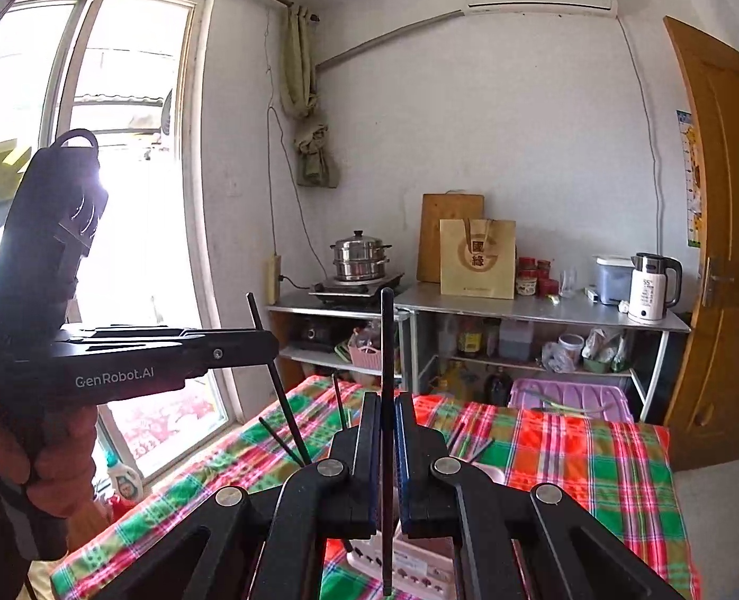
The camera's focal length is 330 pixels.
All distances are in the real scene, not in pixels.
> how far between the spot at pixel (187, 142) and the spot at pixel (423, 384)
5 ft
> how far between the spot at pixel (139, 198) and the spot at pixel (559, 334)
9 ft
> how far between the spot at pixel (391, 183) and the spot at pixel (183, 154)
3 ft
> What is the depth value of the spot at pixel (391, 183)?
5 ft
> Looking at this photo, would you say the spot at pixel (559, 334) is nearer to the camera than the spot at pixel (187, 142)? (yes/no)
no
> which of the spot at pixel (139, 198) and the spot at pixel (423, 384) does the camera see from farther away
the spot at pixel (139, 198)
